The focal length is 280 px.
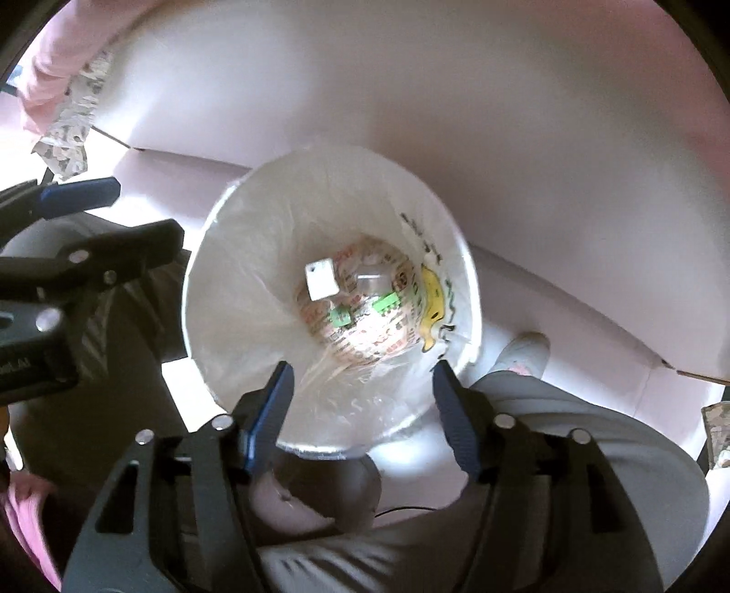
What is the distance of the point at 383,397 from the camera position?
265 millimetres

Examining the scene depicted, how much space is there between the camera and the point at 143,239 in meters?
0.08

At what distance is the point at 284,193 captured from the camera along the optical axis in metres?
0.25

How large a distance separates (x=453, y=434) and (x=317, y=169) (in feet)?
0.75

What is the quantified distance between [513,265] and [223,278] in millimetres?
431

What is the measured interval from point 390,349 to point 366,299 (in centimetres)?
9.1

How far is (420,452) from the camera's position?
453 millimetres

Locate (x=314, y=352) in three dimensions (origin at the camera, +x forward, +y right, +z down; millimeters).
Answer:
(412, -71, 79)

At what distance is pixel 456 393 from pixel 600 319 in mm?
506

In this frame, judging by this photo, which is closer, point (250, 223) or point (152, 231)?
point (152, 231)

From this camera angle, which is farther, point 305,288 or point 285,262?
point 305,288

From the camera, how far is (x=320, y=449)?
0.19m

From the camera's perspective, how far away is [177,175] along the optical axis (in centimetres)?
55.8

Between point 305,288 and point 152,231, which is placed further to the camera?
point 305,288

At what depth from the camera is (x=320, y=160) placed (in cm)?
21.5

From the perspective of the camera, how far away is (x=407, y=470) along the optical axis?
1.502 ft

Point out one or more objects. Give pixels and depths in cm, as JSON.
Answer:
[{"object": "wrappers", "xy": [365, 338], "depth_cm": 46.2}, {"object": "white block", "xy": [322, 278], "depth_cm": 36.1}]

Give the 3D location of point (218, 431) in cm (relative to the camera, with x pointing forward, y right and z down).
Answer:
(6.7, -4.1, 3.8)
